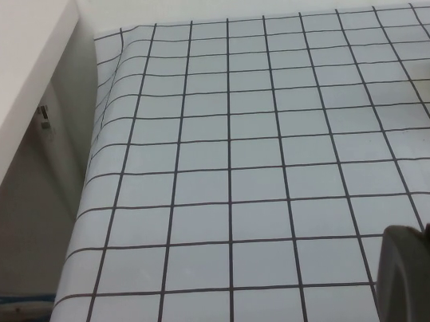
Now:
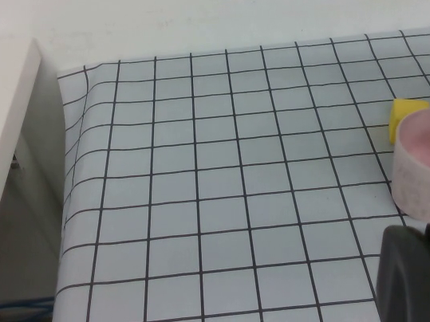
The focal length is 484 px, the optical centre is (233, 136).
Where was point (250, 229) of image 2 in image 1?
[285, 166]
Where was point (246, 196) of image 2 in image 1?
[281, 138]
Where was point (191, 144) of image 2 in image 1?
[225, 93]
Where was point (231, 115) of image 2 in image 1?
[267, 69]
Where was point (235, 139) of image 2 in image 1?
[271, 90]
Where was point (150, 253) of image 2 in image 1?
[177, 184]
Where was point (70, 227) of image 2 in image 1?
[96, 160]
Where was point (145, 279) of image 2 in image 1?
[171, 206]
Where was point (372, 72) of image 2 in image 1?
[417, 34]
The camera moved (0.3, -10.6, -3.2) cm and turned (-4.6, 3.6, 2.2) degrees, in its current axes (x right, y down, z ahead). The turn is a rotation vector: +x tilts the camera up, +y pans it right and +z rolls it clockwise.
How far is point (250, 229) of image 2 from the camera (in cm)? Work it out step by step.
Match in image 1: (285, 166)
Lens distortion: small
With the camera's turn undone = (285, 166) rotated by (4.6, -3.6, -2.2) degrees = (255, 126)
Disparity in y = 126 - 229 = -103 px
Pixels from centre = 126 - 136 = -10 px
Depth = (focal length · move down - pixels from centre · move ahead) / disparity = (484 · (-10.6) - (-10) · (-3.2)) / (-103) = (-5130.4 - 32) / (-103) = -5162.4 / (-103) = 50.1 cm
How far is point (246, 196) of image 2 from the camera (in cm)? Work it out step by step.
Match in image 1: (281, 138)
Lens distortion: small
With the camera's turn undone = (281, 138) rotated by (4.6, -3.6, -2.2) degrees = (250, 98)
Disparity in y = 98 - 196 = -98 px
Pixels from centre = 98 - 136 = -38 px
Depth = (focal length · move down - pixels from centre · move ahead) / disparity = (484 · (-10.6) - (-38) · (-3.2)) / (-98) = (-5130.4 - 121.6) / (-98) = -5252 / (-98) = 53.6 cm
